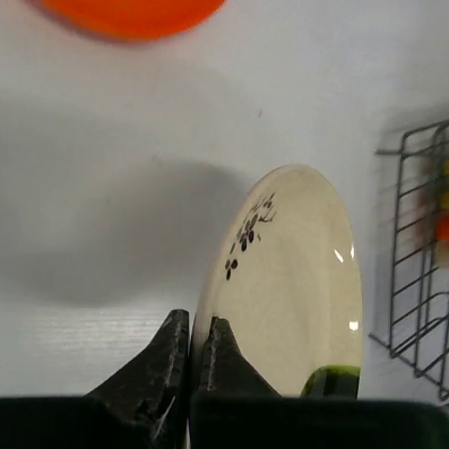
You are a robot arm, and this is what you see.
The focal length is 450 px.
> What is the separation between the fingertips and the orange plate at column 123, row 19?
About 5.6 in.
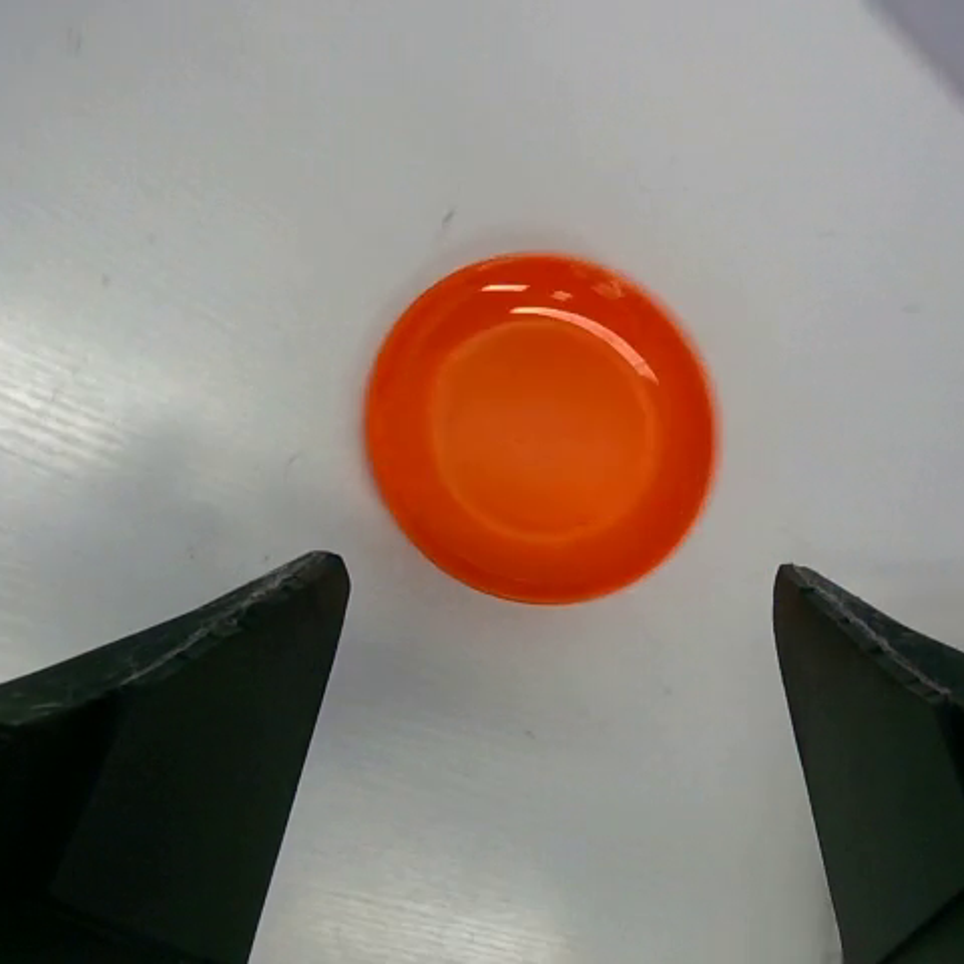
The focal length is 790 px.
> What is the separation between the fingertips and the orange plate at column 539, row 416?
About 8.7 in.
